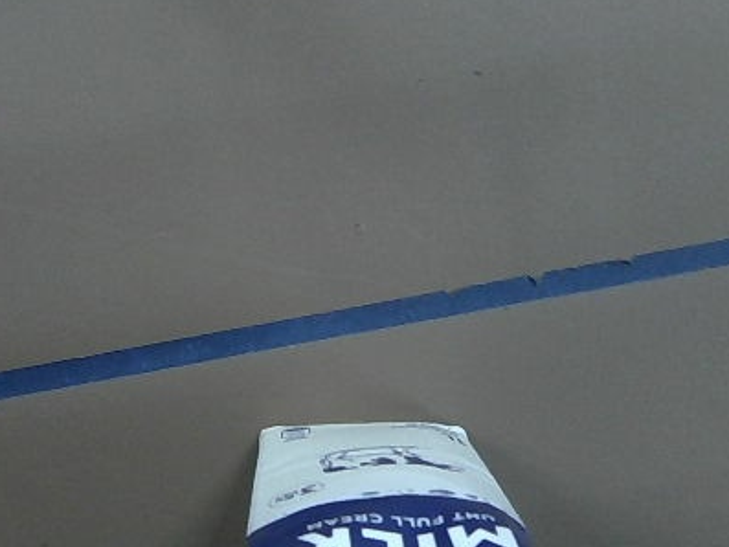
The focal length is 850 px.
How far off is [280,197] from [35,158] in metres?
0.088

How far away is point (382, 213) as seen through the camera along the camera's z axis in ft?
1.020

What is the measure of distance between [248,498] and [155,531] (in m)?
0.036

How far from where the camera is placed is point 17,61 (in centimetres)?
29.7

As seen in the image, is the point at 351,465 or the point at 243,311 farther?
the point at 243,311

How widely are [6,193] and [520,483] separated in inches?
8.44

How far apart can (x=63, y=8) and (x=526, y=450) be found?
23.2 centimetres

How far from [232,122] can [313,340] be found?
0.277ft

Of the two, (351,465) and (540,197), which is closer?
(351,465)

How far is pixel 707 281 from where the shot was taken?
1.055 ft

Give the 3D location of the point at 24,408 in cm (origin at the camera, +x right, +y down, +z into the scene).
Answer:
(-12.2, 4.9, 30.6)

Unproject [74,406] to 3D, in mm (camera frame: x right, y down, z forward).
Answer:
(-105, 48, 307)

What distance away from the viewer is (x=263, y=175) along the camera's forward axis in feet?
1.006

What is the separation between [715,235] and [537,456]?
4.12 inches

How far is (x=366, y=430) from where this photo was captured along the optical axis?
29.6 cm

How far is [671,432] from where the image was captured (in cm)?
32.4

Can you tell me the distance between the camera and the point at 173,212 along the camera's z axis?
1.001 ft

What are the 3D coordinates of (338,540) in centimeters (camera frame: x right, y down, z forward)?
(-0.5, 5.6, 18.3)

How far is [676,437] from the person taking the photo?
0.325m

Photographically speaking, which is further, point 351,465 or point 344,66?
point 344,66

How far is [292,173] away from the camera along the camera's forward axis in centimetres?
30.7

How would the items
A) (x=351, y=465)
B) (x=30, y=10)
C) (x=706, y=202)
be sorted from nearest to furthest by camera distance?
(x=351, y=465), (x=30, y=10), (x=706, y=202)

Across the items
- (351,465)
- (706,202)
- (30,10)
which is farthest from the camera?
(706,202)
